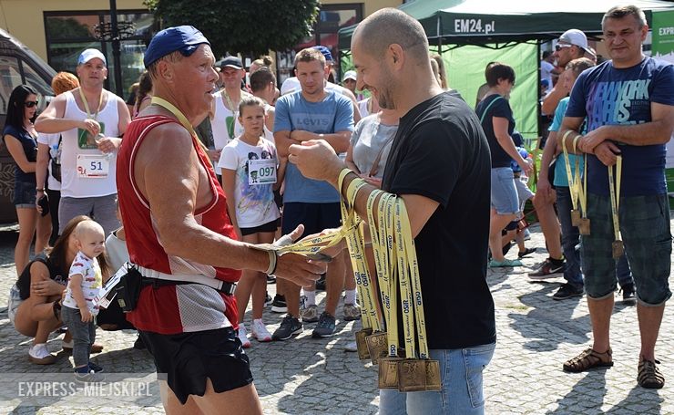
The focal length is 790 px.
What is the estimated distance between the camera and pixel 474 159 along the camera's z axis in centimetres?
242

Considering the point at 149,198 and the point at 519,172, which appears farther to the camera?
the point at 519,172

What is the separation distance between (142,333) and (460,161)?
52.0 inches

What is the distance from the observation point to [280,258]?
269 cm

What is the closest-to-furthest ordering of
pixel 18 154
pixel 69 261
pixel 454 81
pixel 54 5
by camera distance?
pixel 69 261 < pixel 18 154 < pixel 454 81 < pixel 54 5

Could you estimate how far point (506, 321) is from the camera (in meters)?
6.09

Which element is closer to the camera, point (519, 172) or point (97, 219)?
point (97, 219)

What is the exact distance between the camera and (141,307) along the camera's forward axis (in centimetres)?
276

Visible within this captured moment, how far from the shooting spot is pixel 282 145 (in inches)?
234

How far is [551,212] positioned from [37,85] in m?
6.45

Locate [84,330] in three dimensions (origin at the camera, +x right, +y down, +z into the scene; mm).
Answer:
(-1631, 794, 5086)

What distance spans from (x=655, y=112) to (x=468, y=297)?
247 cm

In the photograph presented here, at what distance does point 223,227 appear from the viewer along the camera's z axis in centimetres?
279

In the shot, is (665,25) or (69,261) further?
(665,25)

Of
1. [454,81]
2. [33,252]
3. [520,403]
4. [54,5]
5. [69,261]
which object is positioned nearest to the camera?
[520,403]

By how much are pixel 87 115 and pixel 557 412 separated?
392 cm

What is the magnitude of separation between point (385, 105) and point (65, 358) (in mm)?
3866

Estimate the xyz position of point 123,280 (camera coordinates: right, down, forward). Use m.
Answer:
(-0.76, 0.26, 2.81)

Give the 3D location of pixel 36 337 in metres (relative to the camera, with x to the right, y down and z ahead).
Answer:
(-2.09, 0.91, 5.48)

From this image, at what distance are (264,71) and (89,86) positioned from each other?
257 centimetres

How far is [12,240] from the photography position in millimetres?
10445

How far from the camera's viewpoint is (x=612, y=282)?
4.75 meters

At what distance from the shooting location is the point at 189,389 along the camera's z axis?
2.72m
